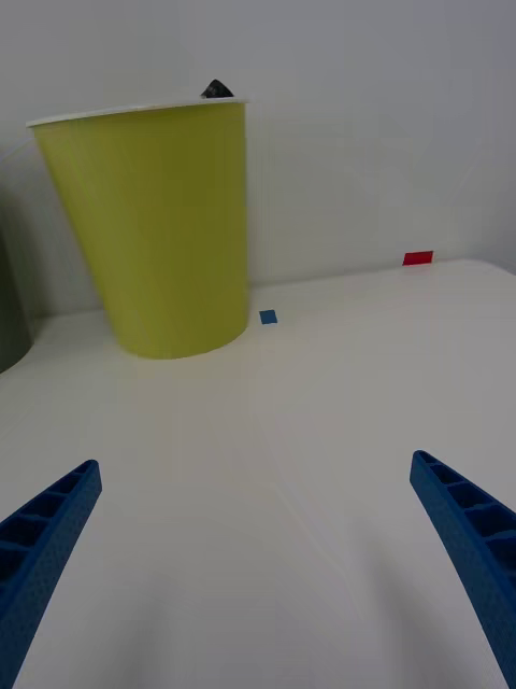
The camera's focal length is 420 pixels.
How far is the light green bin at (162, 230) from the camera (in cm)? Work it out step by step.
Actual span ≈ 22.8 cm
Opposite edges: (135, 108), (180, 356)
Apparent span = √((180 − 135)² + (356 − 108)²) = 252 px
Depth = focal length × actual span / apparent span = 420 × 22.8 / 252 = 38.0 cm
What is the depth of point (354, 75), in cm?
48.9
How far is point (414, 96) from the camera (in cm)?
50.8
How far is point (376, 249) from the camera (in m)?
0.604
